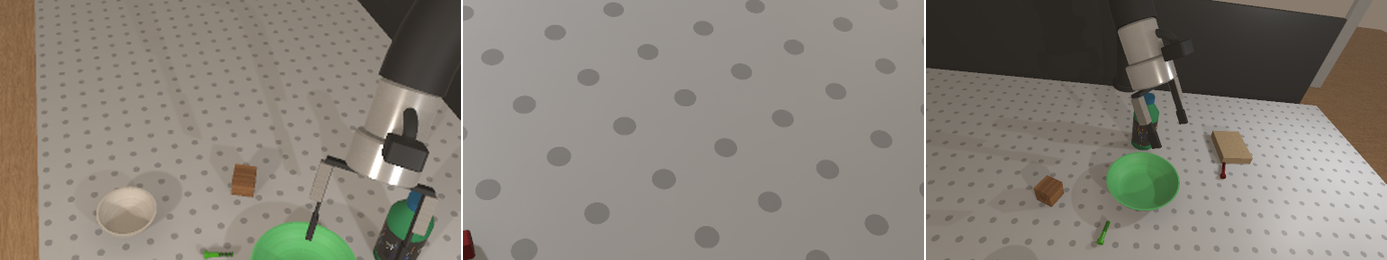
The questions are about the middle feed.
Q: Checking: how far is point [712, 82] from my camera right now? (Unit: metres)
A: 0.359 m
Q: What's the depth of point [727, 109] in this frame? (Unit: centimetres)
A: 34.9 cm
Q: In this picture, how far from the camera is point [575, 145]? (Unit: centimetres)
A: 32.7 cm
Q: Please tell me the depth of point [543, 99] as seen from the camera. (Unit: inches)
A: 13.5 in
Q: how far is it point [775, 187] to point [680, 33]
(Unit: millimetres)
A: 108 mm
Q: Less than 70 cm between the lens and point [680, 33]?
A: Yes
